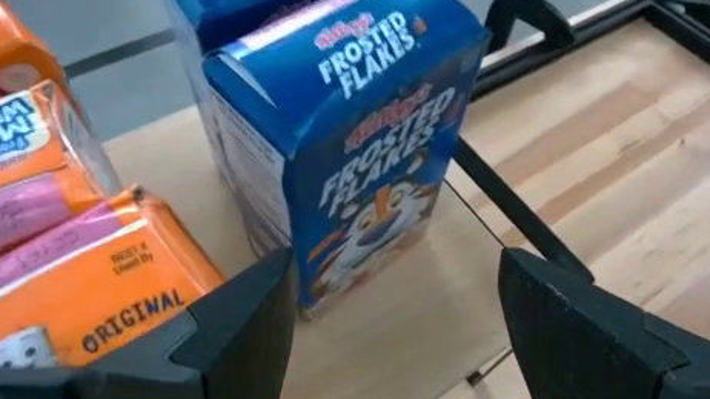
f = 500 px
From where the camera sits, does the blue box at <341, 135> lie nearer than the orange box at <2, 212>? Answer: no
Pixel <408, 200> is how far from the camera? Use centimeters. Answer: Depth: 18.9 cm.
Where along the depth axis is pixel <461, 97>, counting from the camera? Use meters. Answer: About 0.159 m from the camera.
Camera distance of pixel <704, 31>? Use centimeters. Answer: 54.7 cm, roughly.
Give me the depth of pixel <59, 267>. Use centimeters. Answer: I'd say 9.3 cm.
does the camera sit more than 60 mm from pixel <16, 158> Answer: yes
